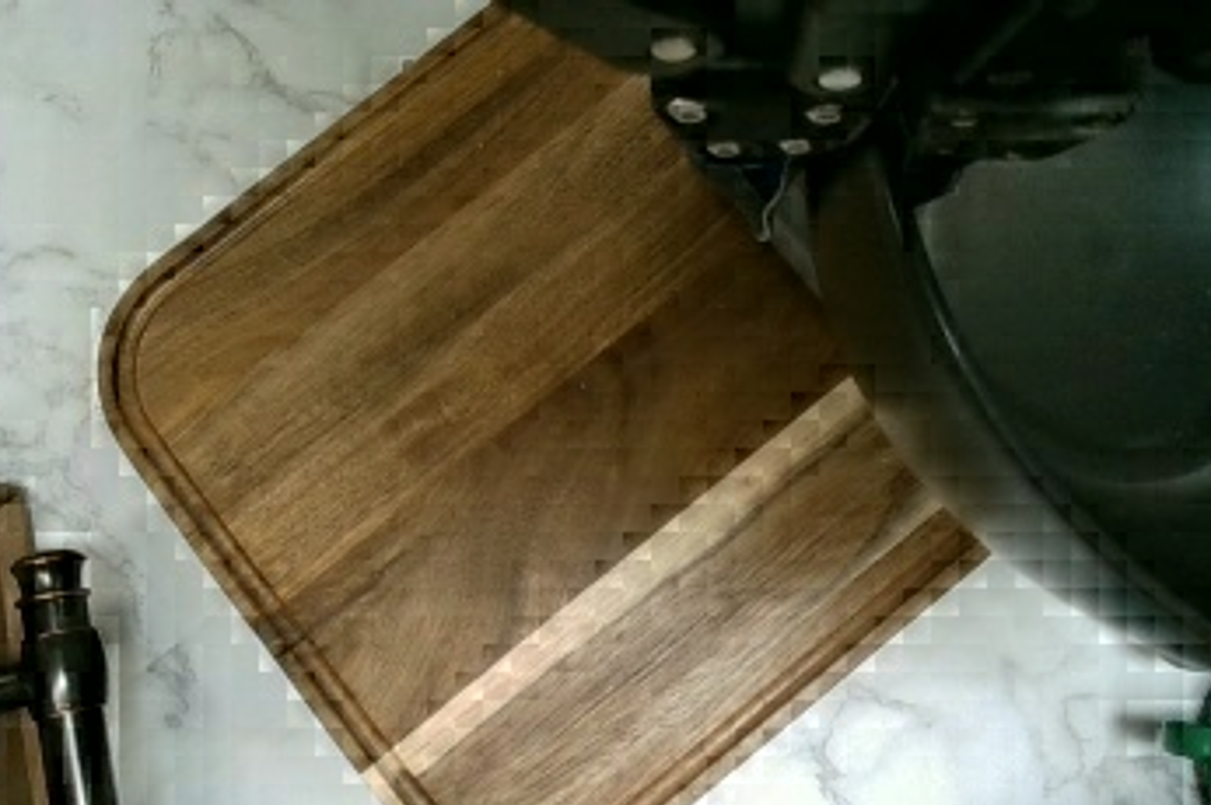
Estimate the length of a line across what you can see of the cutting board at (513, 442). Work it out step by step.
Physical size ≈ 31.4 cm
Edges: (295, 159), (751, 750)
Size in pixels = √((751 - 295)² + (750 - 159)²) = 746 px
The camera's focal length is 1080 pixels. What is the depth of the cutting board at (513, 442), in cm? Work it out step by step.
Distance = focal length · physical size / size in pixels = 1080 · 31.4 / 746 = 45.5 cm
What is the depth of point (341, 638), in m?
0.435
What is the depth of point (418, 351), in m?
0.455
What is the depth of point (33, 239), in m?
0.475
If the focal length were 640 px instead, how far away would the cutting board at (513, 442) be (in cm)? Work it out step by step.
Distance = focal length · physical size / size in pixels = 640 · 31.4 / 746 = 26.9 cm
